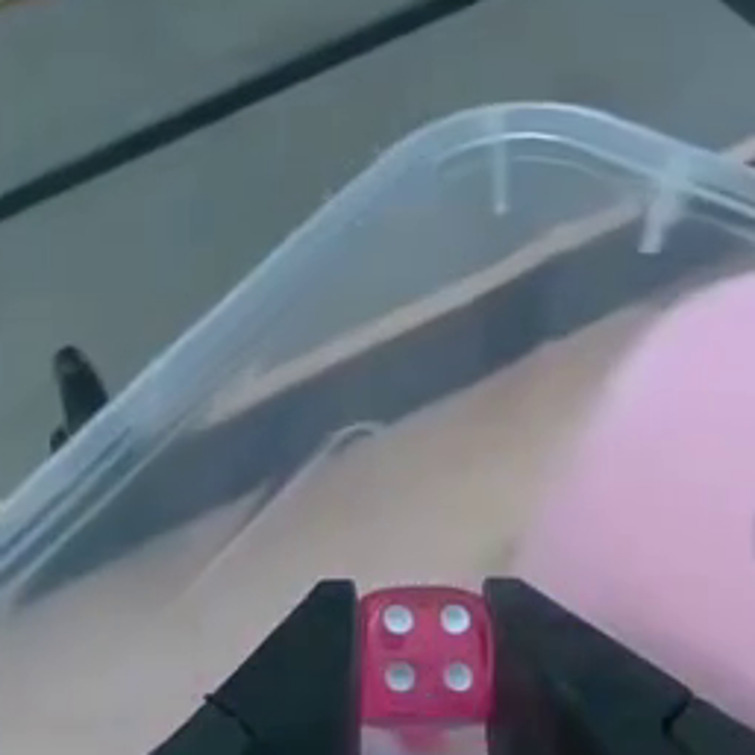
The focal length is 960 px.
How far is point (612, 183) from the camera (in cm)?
19.7
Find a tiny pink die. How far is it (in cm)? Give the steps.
Position in the image: (421, 656)
Edge pixels: (425, 586), (425, 727)
Size in pixels = 727 − 586 = 141 px
True size ≈ 1.5 cm
Depth = focal length × true size ÷ size in pixels = 960 × 1.5 ÷ 141 = 10.2 cm
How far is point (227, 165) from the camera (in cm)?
176.0
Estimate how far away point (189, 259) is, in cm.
164.4
